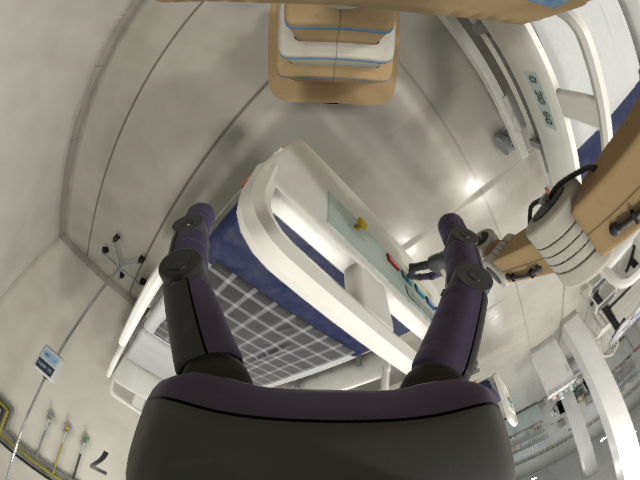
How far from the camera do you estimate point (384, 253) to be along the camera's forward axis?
60.3 centimetres

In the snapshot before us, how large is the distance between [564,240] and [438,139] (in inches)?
44.78

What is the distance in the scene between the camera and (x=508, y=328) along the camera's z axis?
203.6cm

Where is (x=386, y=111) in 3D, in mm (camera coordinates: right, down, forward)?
(317, -613, 1034)

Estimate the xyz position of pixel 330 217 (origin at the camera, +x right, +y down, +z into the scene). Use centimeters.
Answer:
(1.9, -4.1, 45.0)

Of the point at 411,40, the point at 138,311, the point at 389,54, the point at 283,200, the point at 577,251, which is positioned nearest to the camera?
the point at 577,251

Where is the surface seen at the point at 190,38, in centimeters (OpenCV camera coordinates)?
(-64.5, -100.3, 80.9)

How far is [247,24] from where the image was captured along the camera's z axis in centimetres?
79.8

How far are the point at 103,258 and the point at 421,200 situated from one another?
8.630 ft

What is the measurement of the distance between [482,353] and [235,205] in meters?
3.128

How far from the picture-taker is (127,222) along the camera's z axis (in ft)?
4.679

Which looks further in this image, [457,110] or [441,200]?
[441,200]

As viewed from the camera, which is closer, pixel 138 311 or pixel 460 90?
pixel 138 311

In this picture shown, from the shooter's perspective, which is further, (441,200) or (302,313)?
(441,200)

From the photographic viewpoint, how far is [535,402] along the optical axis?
5351mm

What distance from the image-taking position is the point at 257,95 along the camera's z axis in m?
1.007

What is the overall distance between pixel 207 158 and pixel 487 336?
298.5cm

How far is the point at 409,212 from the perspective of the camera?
133.3cm

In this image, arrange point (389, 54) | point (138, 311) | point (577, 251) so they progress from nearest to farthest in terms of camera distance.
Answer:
point (577, 251)
point (389, 54)
point (138, 311)

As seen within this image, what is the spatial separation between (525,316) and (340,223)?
278.5cm

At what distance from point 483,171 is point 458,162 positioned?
188mm

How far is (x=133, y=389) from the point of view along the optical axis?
1.287 metres

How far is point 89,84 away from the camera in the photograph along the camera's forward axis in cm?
79.5
